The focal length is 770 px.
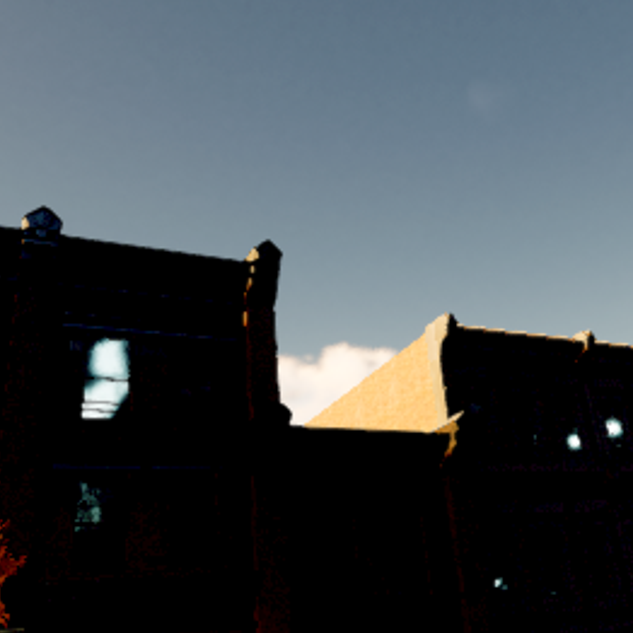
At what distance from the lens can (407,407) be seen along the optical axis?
73.9 ft

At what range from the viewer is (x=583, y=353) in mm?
22959

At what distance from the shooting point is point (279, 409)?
673 inches

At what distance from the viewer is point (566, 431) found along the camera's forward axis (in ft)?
72.5

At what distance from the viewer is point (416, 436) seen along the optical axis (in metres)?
18.6
